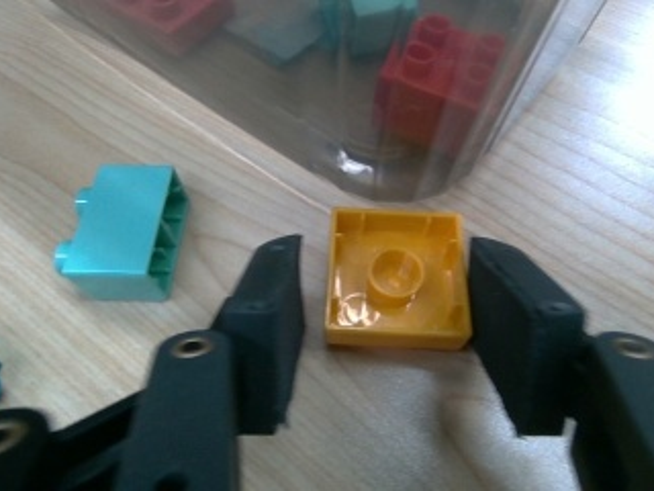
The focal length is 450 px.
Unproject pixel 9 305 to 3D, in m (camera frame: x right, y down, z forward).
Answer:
(-0.079, 0.015, 0.114)

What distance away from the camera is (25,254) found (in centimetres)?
12.1

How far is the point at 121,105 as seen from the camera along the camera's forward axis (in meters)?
0.148

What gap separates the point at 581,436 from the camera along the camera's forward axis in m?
0.064

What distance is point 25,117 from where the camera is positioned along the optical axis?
0.146m

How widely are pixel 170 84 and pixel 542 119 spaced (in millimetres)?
124

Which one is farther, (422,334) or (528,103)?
(528,103)

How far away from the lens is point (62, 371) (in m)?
0.106

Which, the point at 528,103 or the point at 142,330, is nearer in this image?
the point at 142,330

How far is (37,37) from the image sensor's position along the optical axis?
0.166 meters

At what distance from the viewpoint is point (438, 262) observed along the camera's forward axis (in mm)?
96

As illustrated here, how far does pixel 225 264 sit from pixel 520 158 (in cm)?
9.3

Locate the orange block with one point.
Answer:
(397, 293)

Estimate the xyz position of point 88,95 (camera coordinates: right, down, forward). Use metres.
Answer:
(-0.079, -0.050, 0.151)

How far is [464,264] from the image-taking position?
98mm

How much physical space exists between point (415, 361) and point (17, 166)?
12.8cm

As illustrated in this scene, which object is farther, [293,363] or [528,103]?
[528,103]

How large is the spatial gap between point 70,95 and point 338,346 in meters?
0.124
